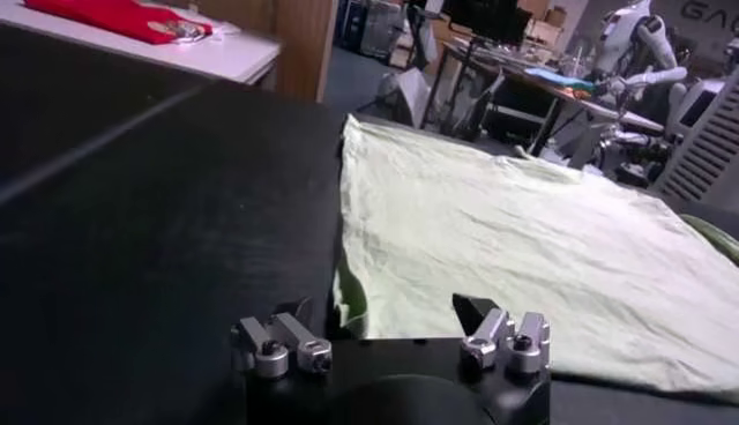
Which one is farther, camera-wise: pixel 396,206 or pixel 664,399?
Pixel 396,206.
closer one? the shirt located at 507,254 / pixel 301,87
The shirt located at 507,254.
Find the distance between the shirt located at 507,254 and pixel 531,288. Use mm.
About 49 millimetres.
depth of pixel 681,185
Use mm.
About 1371 millimetres.
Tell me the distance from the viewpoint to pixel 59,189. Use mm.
About 286 millimetres.
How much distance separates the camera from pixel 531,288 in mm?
About 332 millimetres.
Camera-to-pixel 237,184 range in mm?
About 364 millimetres.
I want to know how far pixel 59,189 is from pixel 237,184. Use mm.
About 134 millimetres.
